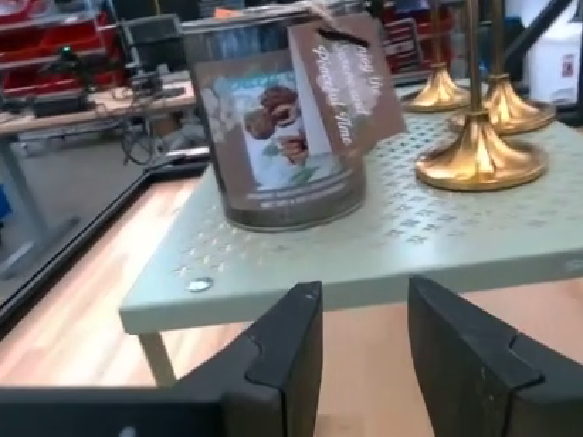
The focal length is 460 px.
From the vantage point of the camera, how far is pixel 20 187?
115.16 inches

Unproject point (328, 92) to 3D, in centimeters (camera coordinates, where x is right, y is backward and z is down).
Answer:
(1.4, -17.2, -4.7)

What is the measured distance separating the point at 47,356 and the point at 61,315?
2.53 inches

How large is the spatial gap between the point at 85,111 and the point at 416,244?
7.593 ft

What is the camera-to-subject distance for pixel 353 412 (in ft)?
0.98

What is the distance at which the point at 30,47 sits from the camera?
450.2cm

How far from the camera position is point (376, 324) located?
1.227ft

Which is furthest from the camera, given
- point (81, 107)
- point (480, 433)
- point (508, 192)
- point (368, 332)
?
point (81, 107)

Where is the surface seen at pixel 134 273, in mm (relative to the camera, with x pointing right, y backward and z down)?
(-176, -533, 62)

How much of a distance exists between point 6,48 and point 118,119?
3.31 m

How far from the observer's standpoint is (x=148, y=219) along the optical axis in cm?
67.1

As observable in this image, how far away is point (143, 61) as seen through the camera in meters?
3.95

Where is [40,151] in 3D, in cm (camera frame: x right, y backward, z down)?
(-263.4, -502.6, -70.9)

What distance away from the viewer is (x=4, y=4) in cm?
443.7

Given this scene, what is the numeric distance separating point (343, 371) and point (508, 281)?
0.20 meters

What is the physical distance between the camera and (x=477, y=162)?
22.0 centimetres

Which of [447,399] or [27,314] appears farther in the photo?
[27,314]

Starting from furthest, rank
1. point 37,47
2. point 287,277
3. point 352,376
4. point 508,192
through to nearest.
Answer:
point 37,47 → point 352,376 → point 508,192 → point 287,277

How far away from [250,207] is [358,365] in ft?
0.60

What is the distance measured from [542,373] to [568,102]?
2.740 ft

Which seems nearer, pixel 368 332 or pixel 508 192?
pixel 508 192

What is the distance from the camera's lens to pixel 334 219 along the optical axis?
0.695ft

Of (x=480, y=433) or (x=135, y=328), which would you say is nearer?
(x=480, y=433)
